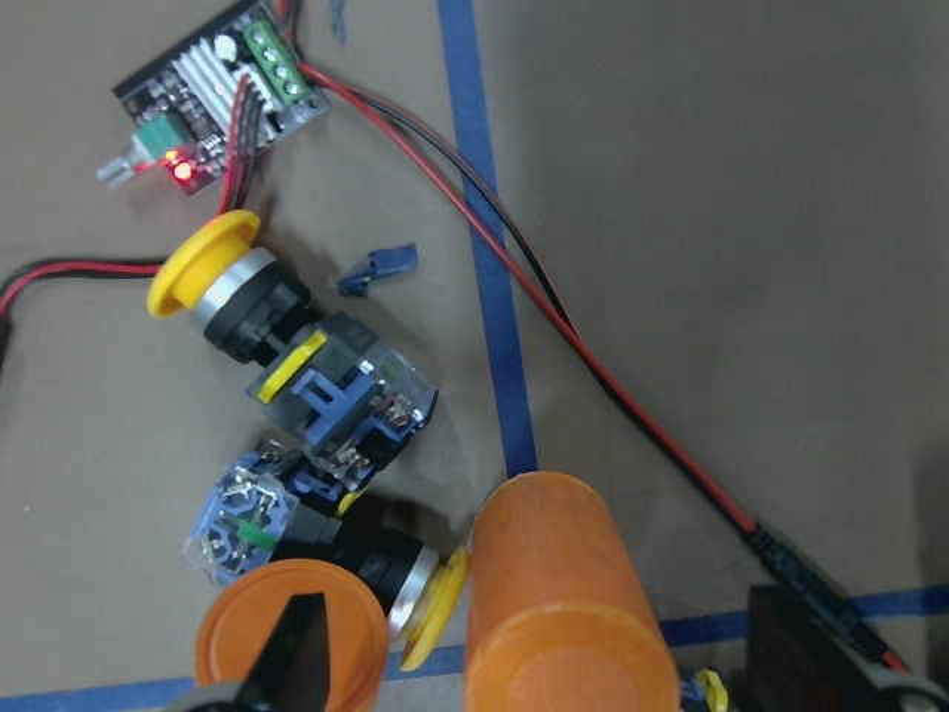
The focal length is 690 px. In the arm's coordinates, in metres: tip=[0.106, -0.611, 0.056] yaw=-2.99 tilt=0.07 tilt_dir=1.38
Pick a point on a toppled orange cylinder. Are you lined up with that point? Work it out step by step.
Toppled orange cylinder: pixel (565, 638)
Going straight down, the gripper lands at: (531, 604)
Offset right in the picture ≈ 0.007 m
Offset up in the picture ≈ 0.003 m
Picture right, in the arm's axes = (cos(yaw), sin(yaw)) = (cos(-2.99), sin(-2.99)) = (-0.989, -0.151)
Picture up, in the arm's axes = (-sin(yaw), cos(yaw)) = (0.151, -0.989)
Move = offset right × picture right + offset up × picture up = 0.007 × (-0.989, -0.151) + 0.003 × (0.151, -0.989) = (-0.006, -0.004) m
Target = tip + move = (0.106, -0.611) + (-0.006, -0.004) = (0.100, -0.615) m
Length of the move = √((-0.006)² + (-0.004)²) = 0.007 m
Lined up (within 0.02 m)? 0.007 < 0.02, so yes
